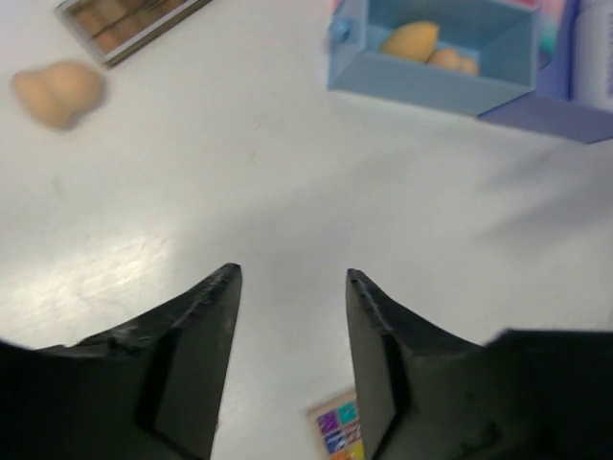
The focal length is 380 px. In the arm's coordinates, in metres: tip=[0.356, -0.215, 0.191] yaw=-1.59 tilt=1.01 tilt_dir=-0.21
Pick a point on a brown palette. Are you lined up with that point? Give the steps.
Brown palette: at (113, 28)
Where the gripper would land if lowered straight down: (237, 271)
Error right in the picture ≈ -0.104 m
Error up in the picture ≈ 0.189 m
Picture right, in the arm's axes = (cos(yaw), sin(yaw)) = (cos(-1.59), sin(-1.59)) = (-0.019, -1.000)
Picture up, in the arm's axes = (-sin(yaw), cos(yaw)) = (1.000, -0.019)
Move = error right * picture right + error up * picture up = -0.104 * (-0.019, -1.000) + 0.189 * (1.000, -0.019) = (0.191, 0.100) m
Target = tip + move = (0.356, -0.215) + (0.191, 0.100) = (0.547, -0.115) m
Length of the move = sqrt(0.191^2 + 0.100^2) = 0.216 m
Lined up (within 0.02 m)? 0.216 >= 0.02, so no
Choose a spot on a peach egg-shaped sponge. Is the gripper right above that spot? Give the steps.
Peach egg-shaped sponge: at (412, 42)
Where the gripper would land if lowered straight down: (237, 271)
Error right in the picture ≈ 0.140 m
Error up in the picture ≈ 0.203 m
Picture right, in the arm's axes = (cos(yaw), sin(yaw)) = (cos(-1.59), sin(-1.59)) = (-0.019, -1.000)
Picture up, in the arm's axes = (-sin(yaw), cos(yaw)) = (1.000, -0.019)
Move = error right * picture right + error up * picture up = 0.140 * (-0.019, -1.000) + 0.203 * (1.000, -0.019) = (0.200, -0.144) m
Target = tip + move = (0.356, -0.215) + (0.200, -0.144) = (0.556, -0.359) m
Length of the move = sqrt(0.200^2 + (-0.144)^2) = 0.246 m
Lined up (within 0.02 m)? 0.246 >= 0.02, so no
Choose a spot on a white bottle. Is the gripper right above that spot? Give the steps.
White bottle: at (592, 64)
Where the gripper would land if lowered straight down: (237, 271)
Error right in the picture ≈ 0.363 m
Error up in the picture ≈ 0.224 m
Picture right, in the arm's axes = (cos(yaw), sin(yaw)) = (cos(-1.59), sin(-1.59)) = (-0.019, -1.000)
Picture up, in the arm's axes = (-sin(yaw), cos(yaw)) = (1.000, -0.019)
Move = error right * picture right + error up * picture up = 0.363 * (-0.019, -1.000) + 0.224 * (1.000, -0.019) = (0.217, -0.367) m
Target = tip + move = (0.356, -0.215) + (0.217, -0.367) = (0.573, -0.582) m
Length of the move = sqrt(0.217^2 + (-0.367)^2) = 0.426 m
Lined up (within 0.02 m)? 0.426 >= 0.02, so no
